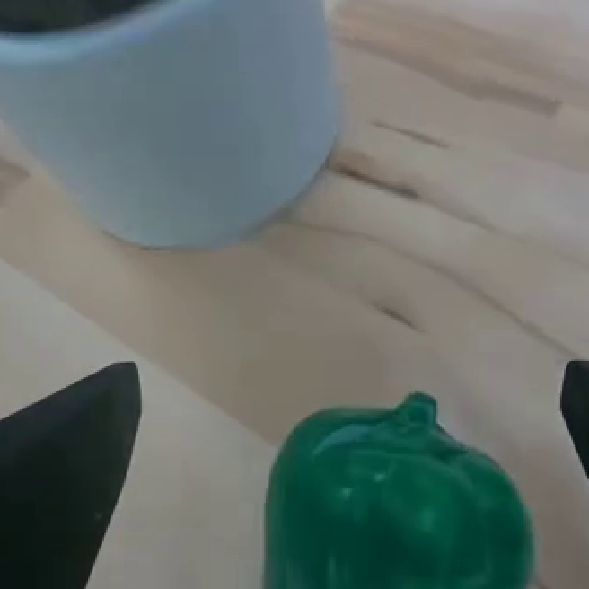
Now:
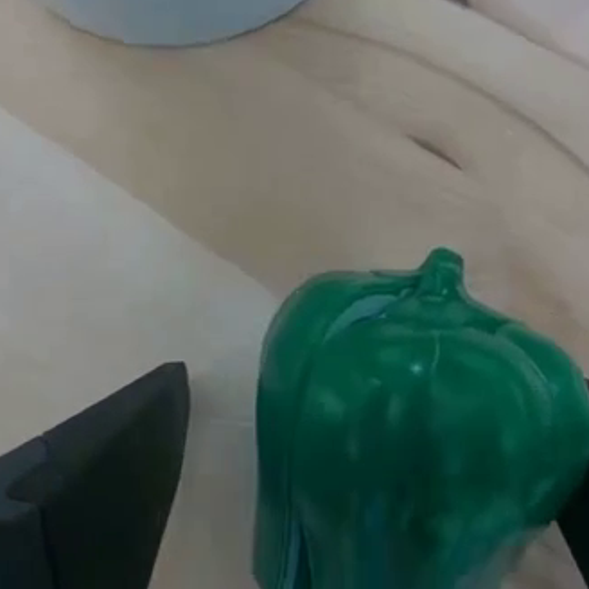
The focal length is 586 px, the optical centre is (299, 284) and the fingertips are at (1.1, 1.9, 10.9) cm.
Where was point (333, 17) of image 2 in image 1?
[313, 216]
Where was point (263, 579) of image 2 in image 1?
out of view
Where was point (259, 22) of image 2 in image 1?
[256, 223]
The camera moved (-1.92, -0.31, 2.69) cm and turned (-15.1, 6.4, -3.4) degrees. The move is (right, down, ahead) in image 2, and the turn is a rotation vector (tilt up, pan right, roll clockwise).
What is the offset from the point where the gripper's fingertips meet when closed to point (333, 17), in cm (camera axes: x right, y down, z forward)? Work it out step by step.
Same point in image 1: (313, 216)
Lens distortion: small
Corrected for the turn = (313, 216) rotated by (15.1, -6.4, 3.4) degrees = (255, 49)
Shift in x = 255 − 333 = -78 px
Pixels from centre = 255 − 299 = -44 px
Depth = (focal length × move right − pixels from centre × move ahead) / shift = (586 × (-1.92) − (-44) × 2.69) / (-78) = (-1125.12 − (-118.36)) / (-78) = -1006.76 / (-78) = 12.9 cm
Right of the camera = (x − centre x) × depth / focal length = (333 − 299) × 12.9 / 586 = 0.7 cm
Down from the camera = (y − centre y) × depth / focal length = (17 − 284) × 12.9 / 586 = -5.9 cm
From the fingertips = (right, down, depth) − fingertips = (0.7, -5.9, 12.9) − (1.1, 1.9, 10.9) = (-0.4, -7.8, 2.0) cm
Between the fingers? no
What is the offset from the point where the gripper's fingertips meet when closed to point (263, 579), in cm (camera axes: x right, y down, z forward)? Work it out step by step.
Same point in image 1: out of view, so can't triangulate
Estimated depth ≈ 9.2 cm
Right of the camera = (x − centre x) × depth / focal length = (263 − 299) × 9.2 / 586 = -0.6 cm
Down from the camera = (y − centre y) × depth / focal length = (579 − 284) × 9.2 / 586 = 4.6 cm
From the fingertips = (right, down, depth) − fingertips = (-0.6, 4.6, 9.2) − (1.1, 1.9, 10.9) = (-1.7, 2.7, -1.7) cm
Between the fingers? no
